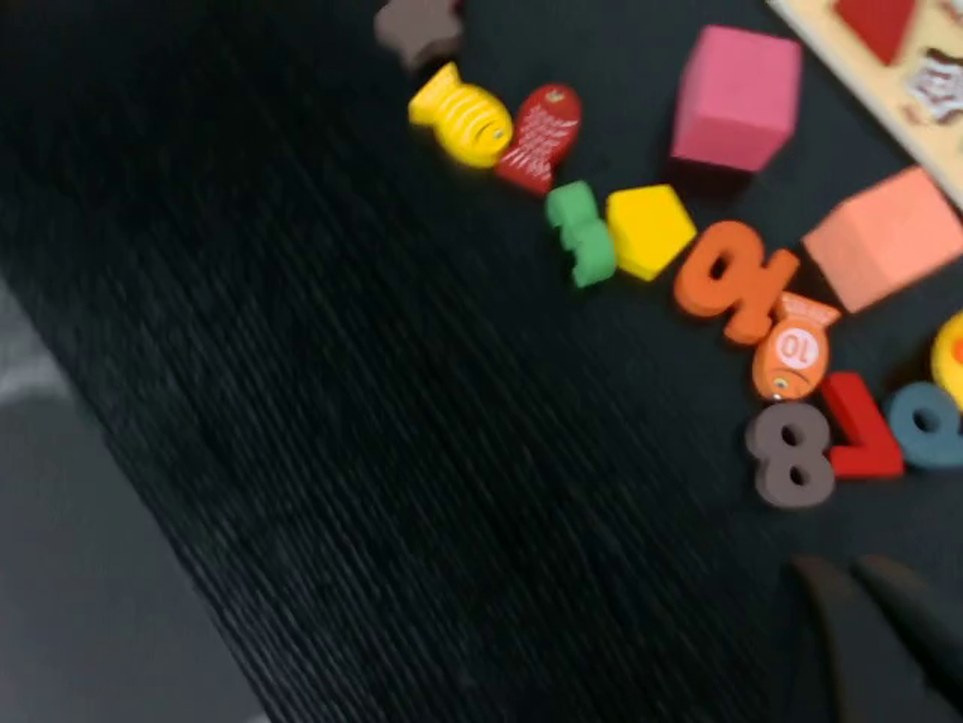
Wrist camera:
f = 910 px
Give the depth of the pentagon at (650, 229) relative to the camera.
Somewhere near 34.4 cm.
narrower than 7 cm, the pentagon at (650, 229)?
Yes.
